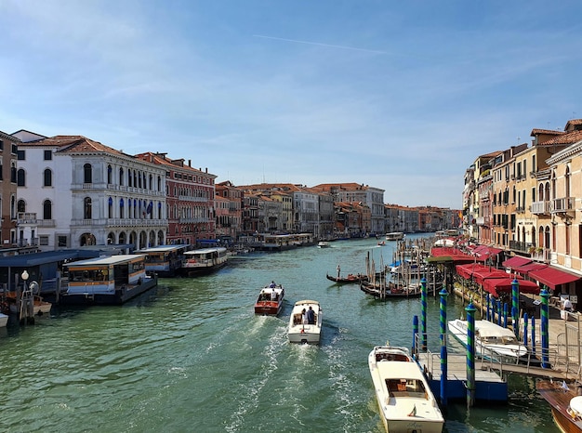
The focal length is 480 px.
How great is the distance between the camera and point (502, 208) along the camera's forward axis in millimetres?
33688

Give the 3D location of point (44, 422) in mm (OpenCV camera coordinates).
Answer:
(-6157, 5137, 11875)

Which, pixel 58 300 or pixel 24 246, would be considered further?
pixel 24 246

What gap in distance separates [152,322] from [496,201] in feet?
85.9

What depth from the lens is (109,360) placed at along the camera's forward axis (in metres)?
16.4

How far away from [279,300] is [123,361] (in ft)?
30.6

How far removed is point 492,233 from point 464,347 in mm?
22362

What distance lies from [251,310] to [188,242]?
111 feet

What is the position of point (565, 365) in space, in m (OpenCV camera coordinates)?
(7.65, 4.15, 13.25)

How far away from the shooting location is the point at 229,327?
68.4 feet

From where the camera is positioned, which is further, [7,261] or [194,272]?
[194,272]

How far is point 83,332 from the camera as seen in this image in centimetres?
2025

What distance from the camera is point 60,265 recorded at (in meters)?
32.2

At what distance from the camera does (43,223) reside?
38000 millimetres

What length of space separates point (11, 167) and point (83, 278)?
403 inches

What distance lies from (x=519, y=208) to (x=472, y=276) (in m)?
7.88

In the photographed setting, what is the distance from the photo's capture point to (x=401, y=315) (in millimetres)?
24312

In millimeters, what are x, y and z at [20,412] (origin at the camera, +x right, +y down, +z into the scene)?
(-7034, 5097, 12398)

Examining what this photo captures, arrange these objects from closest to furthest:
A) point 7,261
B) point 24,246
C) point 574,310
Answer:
point 574,310 < point 7,261 < point 24,246

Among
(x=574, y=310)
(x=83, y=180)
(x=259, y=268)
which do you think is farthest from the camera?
(x=259, y=268)

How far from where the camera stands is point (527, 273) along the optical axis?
2217cm

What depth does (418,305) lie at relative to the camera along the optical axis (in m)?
27.0

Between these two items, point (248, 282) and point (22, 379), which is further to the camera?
point (248, 282)
